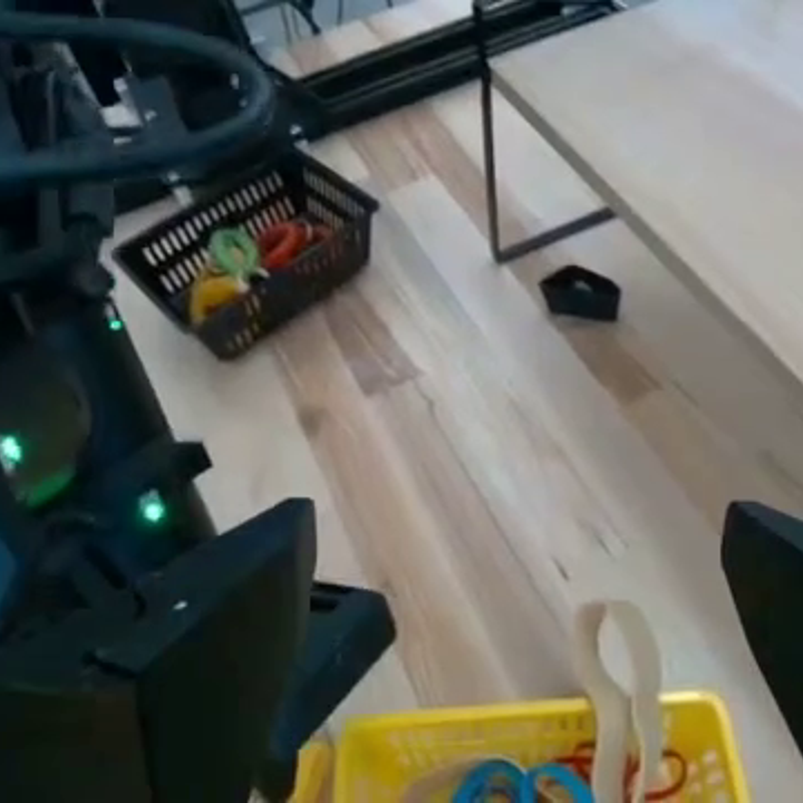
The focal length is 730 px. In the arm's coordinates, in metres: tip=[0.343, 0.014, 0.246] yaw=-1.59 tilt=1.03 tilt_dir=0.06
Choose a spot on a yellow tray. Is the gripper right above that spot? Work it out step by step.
Yellow tray: pixel (518, 748)
Going straight down, the gripper lands at: (546, 725)
Error right in the image ≈ -0.014 m
Error up in the image ≈ 0.021 m (measured in the arm's xy plane; from this camera angle, the point appears below the landing spot)
Image right, in the arm's axes = (cos(yaw), sin(yaw)) = (cos(-1.59), sin(-1.59)) = (-0.019, -1.000)
Image up, in the arm's axes = (-sin(yaw), cos(yaw)) = (1.000, -0.019)
Move = error right × image right + error up × image up = -0.014 × (-0.019, -1.000) + 0.021 × (1.000, -0.019) = (0.021, 0.014) m
Goal = tip + move = (0.343, 0.014) + (0.021, 0.014) = (0.364, 0.028) m
Length of the move = √(0.021² + 0.014²) = 0.025 m
Lined up (within 0.02 m)? 0.025 ≥ 0.02, so no
